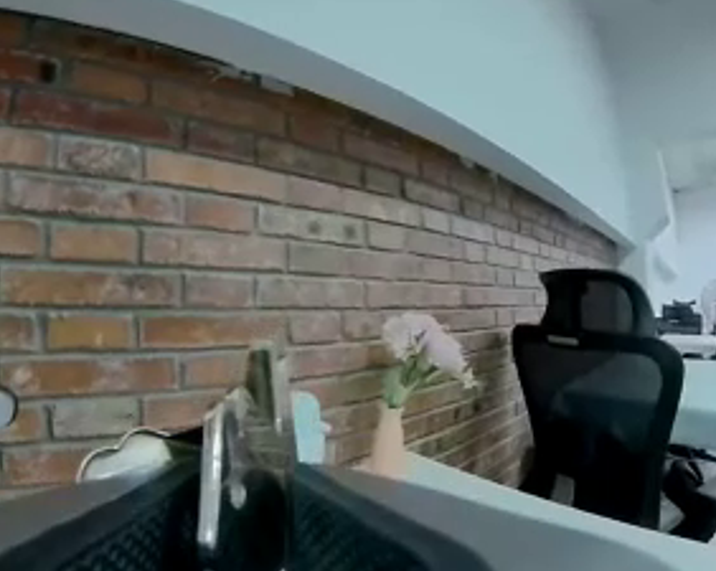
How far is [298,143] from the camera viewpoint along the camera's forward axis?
628mm

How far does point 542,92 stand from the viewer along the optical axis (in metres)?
1.14

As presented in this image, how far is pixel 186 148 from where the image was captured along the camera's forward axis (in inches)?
19.14

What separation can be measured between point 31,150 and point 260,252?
0.35 meters

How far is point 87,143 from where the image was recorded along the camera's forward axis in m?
0.39

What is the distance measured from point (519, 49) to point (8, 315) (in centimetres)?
137.3

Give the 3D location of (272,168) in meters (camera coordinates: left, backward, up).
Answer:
(0.133, -0.592, 0.190)

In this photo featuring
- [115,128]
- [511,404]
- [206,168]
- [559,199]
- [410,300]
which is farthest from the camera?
[559,199]

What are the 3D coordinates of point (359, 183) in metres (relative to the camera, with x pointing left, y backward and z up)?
(-0.006, -0.728, 0.194)

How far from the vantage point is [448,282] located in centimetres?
93.5

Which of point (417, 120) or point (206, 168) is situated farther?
point (417, 120)

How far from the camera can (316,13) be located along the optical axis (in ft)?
1.60

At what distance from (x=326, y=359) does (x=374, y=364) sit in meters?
0.12

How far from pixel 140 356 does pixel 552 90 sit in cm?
145.4

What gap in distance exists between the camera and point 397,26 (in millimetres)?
623

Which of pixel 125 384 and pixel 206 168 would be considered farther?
pixel 206 168

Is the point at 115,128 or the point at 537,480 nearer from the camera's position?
the point at 115,128

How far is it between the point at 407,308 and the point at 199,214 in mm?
481

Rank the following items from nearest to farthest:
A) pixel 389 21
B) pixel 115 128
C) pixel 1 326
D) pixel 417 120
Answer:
pixel 1 326, pixel 115 128, pixel 389 21, pixel 417 120

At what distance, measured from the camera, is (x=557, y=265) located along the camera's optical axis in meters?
1.51

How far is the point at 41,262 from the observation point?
353mm

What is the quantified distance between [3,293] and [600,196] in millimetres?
1961

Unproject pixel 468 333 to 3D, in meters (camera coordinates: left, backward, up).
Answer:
(-0.283, -1.000, -0.122)
